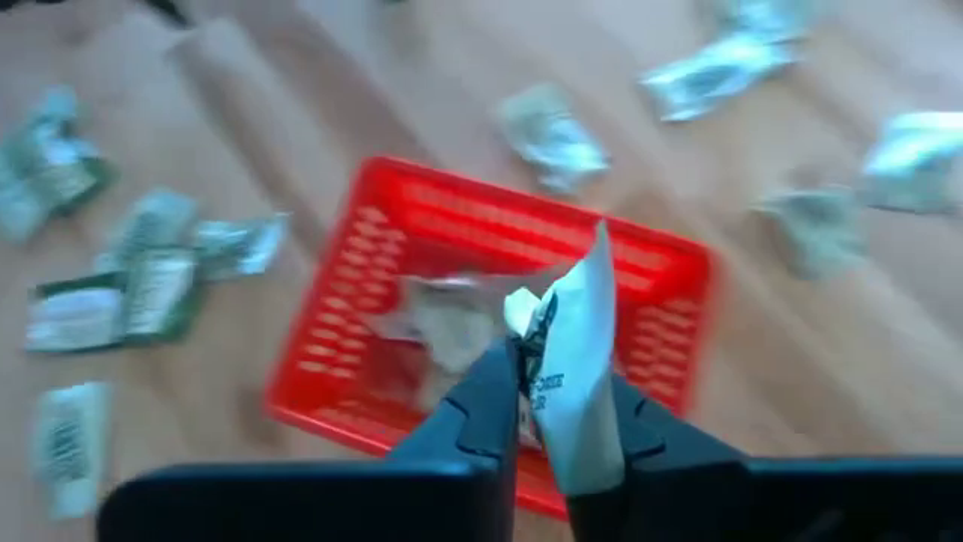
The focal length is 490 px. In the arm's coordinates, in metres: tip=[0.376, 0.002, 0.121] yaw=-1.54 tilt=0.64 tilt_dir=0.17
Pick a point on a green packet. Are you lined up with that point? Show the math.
Green packet: at (78, 306)
Going straight down, the gripper lands at: (540, 386)
Error right in the picture ~ -0.239 m
Error up in the picture ~ 0.038 m
Picture right, in the arm's axes = (cos(yaw), sin(yaw)) = (cos(-1.54), sin(-1.54)) = (0.031, -1.000)
Picture up, in the arm's axes = (-sin(yaw), cos(yaw)) = (1.000, 0.031)
Move = error right * picture right + error up * picture up = -0.239 * (0.031, -1.000) + 0.038 * (1.000, 0.031) = (0.031, 0.240) m
Target = tip + move = (0.376, 0.002) + (0.031, 0.240) = (0.407, 0.242) m
Length of the move = sqrt(0.031**2 + 0.240**2) = 0.242 m
Lined up (within 0.02 m)? 0.242 >= 0.02, so no
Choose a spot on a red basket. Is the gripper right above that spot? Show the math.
Red basket: at (432, 225)
Going straight down, the gripper lands at: (540, 386)
Error right in the picture ~ -0.052 m
Error up in the picture ~ 0.077 m
Picture right, in the arm's axes = (cos(yaw), sin(yaw)) = (cos(-1.54), sin(-1.54)) = (0.031, -1.000)
Picture up, in the arm's axes = (-sin(yaw), cos(yaw)) = (1.000, 0.031)
Move = error right * picture right + error up * picture up = -0.052 * (0.031, -1.000) + 0.077 * (1.000, 0.031) = (0.075, 0.054) m
Target = tip + move = (0.376, 0.002) + (0.075, 0.054) = (0.451, 0.056) m
Length of the move = sqrt(0.075**2 + 0.054**2) = 0.092 m
Lined up (within 0.02 m)? 0.092 >= 0.02, so no
